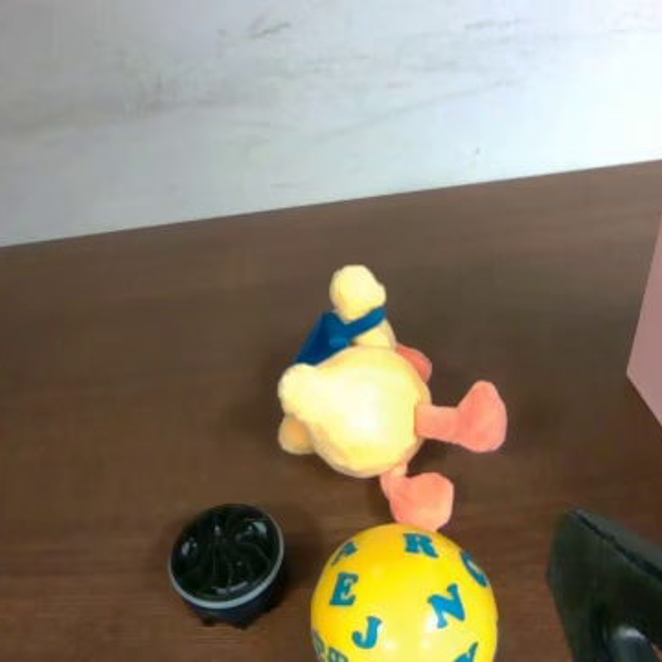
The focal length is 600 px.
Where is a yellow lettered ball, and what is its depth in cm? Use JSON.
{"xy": [403, 600], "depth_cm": 20.6}
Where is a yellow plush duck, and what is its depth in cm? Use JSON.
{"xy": [363, 416], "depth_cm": 28.5}
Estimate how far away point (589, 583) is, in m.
0.09
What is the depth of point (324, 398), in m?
0.29
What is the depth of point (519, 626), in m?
0.24
